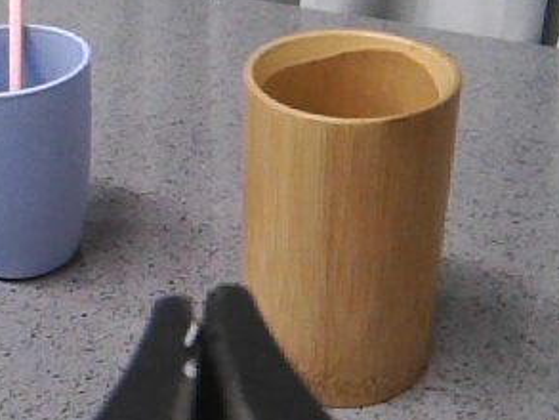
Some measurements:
<question>Which half of the picture would contain the blue cup, right or left, after a flip that keeps the top and bottom edges where they are?</question>
<answer>right</answer>
<question>If a plate must go to the right of both the yellow-brown bamboo cylinder at (331,174) and the blue cup in the image, which one must it go beside, the blue cup or the yellow-brown bamboo cylinder at (331,174)?</question>
<answer>the yellow-brown bamboo cylinder</answer>
